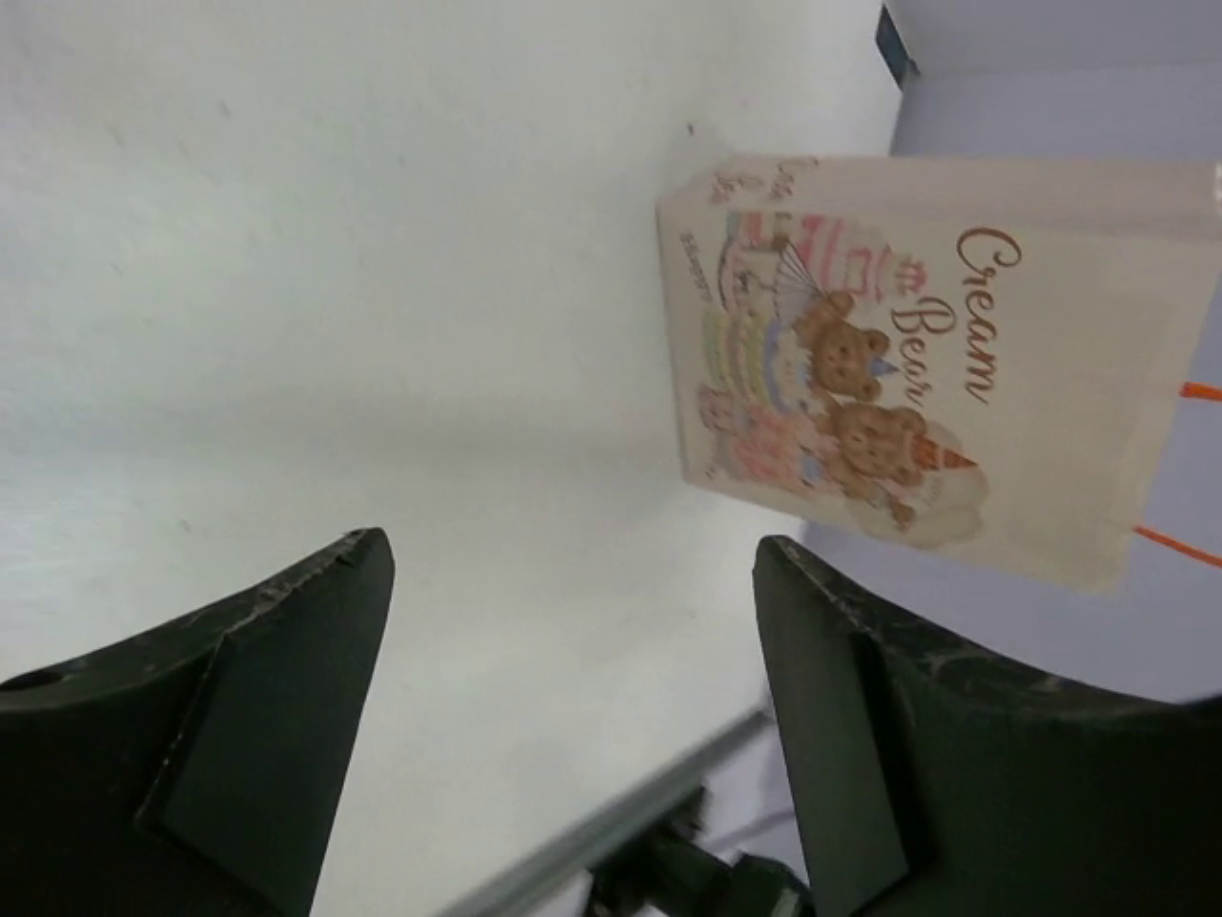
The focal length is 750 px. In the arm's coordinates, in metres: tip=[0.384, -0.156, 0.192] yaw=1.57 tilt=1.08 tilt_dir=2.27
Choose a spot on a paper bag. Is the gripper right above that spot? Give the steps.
Paper bag: at (930, 354)
Where the gripper would land: (159, 433)
Gap right in the image ~ 0.305 m
Gap up in the image ~ 0.006 m
Image right, in the arm's axes = (cos(yaw), sin(yaw)) = (cos(1.57), sin(1.57)) = (0.001, 1.000)
Image up, in the arm's axes = (-sin(yaw), cos(yaw)) = (-1.000, 0.001)
Move = gap right * image right + gap up * image up = 0.305 * (0.001, 1.000) + 0.006 * (-1.000, 0.001) = (-0.006, 0.305) m
Target = tip + move = (0.384, -0.156) + (-0.006, 0.305) = (0.378, 0.149) m
Distance to move = sqrt((-0.006)**2 + 0.305**2) = 0.305 m
Lined up (within 0.02 m)? 0.305 >= 0.02, so no
